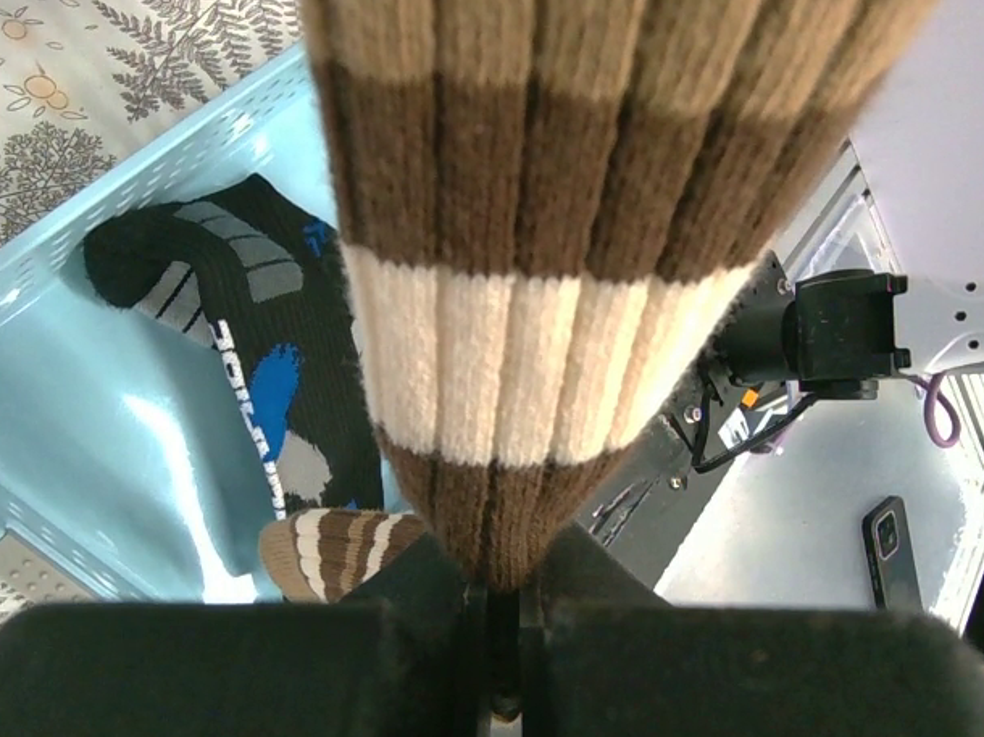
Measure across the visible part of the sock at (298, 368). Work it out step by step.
Physical span ≈ 15.6 cm
Endpoints: (167, 205), (380, 470)
Span in the image = √((380 − 167)² + (470 − 205)²) = 340 px
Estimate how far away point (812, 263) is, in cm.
66.2
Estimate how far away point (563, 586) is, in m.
0.078
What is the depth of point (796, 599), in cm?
61.4
